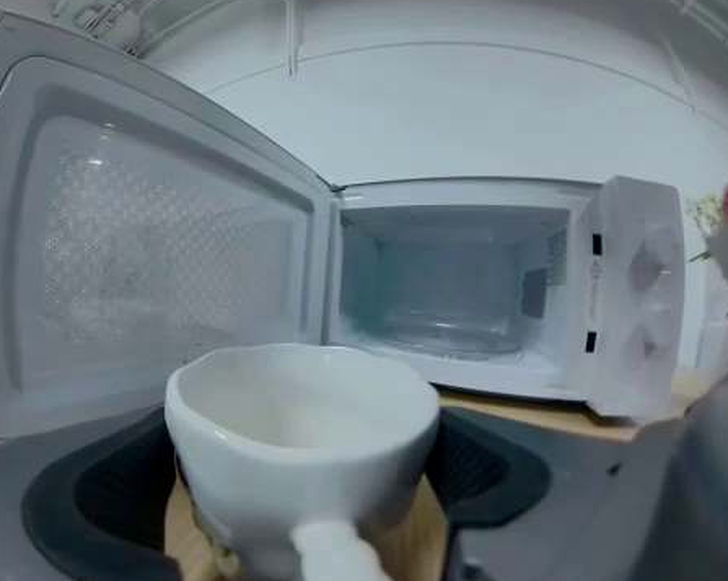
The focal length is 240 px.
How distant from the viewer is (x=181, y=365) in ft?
0.451

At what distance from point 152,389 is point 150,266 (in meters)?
0.082

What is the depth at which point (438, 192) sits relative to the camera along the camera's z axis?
0.930 feet

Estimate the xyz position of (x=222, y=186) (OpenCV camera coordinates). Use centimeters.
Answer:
(-10.6, -8.2, 16.0)

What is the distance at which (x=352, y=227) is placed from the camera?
1.239 feet

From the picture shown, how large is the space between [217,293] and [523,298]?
18.08 inches

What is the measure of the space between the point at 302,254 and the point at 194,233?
138mm

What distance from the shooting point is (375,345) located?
0.321 meters

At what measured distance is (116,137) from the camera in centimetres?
7.9

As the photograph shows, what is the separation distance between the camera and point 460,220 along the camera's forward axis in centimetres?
34.6

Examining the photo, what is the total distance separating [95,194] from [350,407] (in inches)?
6.77

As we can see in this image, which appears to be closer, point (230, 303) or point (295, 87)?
point (230, 303)

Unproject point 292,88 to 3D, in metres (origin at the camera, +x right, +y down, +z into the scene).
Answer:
(-0.334, -1.110, 1.076)

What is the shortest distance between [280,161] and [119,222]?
157mm

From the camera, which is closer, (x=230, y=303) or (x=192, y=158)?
(x=192, y=158)

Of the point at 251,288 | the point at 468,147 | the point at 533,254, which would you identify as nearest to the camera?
the point at 251,288

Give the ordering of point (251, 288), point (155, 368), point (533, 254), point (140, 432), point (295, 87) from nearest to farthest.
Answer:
1. point (140, 432)
2. point (155, 368)
3. point (251, 288)
4. point (533, 254)
5. point (295, 87)

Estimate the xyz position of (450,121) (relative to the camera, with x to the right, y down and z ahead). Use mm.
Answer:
(405, -726, 961)

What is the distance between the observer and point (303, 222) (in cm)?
26.9

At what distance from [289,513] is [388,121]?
126.3cm

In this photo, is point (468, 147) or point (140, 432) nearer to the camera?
point (140, 432)

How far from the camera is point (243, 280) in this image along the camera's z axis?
194mm

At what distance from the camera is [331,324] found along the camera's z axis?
32.7 cm
